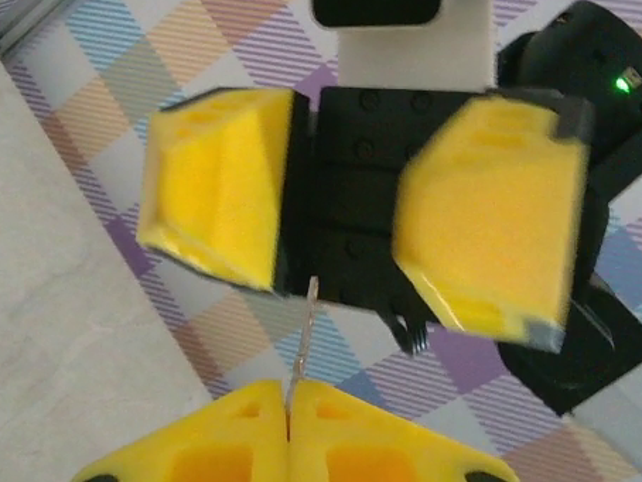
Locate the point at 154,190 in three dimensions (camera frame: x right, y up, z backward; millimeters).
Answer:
(-34, 10, -111)

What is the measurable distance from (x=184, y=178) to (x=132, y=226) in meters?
0.698

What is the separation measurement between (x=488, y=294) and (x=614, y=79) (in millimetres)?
160

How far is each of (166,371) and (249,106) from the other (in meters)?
0.567

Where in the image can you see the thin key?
[308,324]

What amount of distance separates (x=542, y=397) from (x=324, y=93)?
185 millimetres

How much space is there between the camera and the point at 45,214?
604mm

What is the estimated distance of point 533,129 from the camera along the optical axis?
113 millimetres

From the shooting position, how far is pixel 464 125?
11.6 cm

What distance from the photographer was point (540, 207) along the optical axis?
9.9 centimetres

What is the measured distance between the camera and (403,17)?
0.162 meters

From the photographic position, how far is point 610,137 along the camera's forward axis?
228mm

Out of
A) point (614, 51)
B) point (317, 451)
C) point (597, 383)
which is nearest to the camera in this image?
point (317, 451)

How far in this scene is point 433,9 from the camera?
159 millimetres

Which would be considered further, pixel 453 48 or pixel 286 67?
pixel 286 67

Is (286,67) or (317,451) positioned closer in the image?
(317,451)

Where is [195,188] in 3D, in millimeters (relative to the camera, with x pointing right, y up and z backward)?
(-26, 11, -114)

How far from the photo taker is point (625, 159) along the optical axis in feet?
0.774
